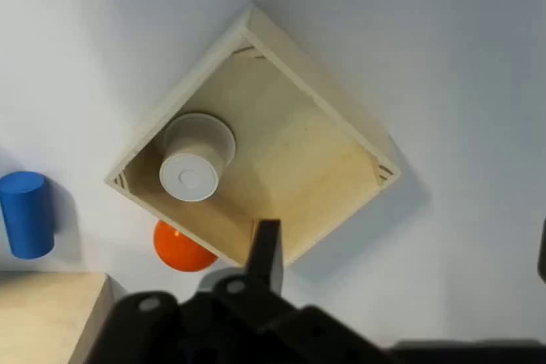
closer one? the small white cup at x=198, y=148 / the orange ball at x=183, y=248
The small white cup.
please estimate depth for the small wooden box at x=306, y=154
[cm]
35.8 centimetres.
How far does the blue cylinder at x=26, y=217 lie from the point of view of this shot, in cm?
34.6 centimetres.
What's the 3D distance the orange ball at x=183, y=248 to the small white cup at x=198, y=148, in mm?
87 millimetres.
